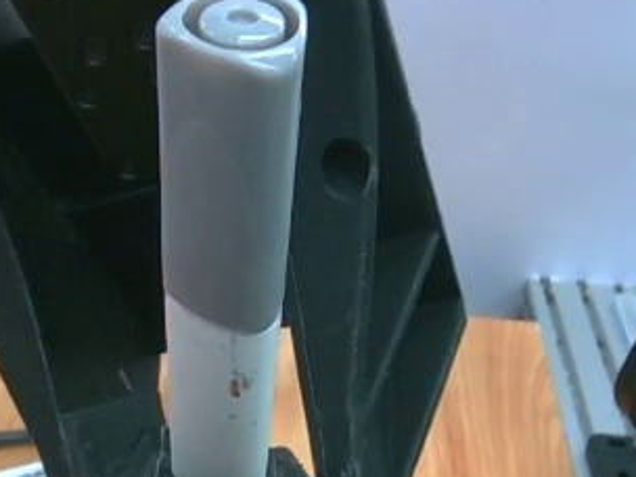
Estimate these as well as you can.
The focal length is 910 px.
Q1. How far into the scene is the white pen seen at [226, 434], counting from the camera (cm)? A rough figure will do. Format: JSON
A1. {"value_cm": 10}

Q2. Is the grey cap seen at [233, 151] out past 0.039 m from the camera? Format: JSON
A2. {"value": true}

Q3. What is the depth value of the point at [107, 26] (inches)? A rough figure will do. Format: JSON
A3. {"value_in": 6}

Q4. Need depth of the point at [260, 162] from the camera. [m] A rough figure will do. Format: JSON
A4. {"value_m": 0.08}

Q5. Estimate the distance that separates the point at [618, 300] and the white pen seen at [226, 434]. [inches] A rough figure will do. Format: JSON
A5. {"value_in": 27}

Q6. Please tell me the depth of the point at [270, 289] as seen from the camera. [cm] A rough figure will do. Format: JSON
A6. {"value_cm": 9}

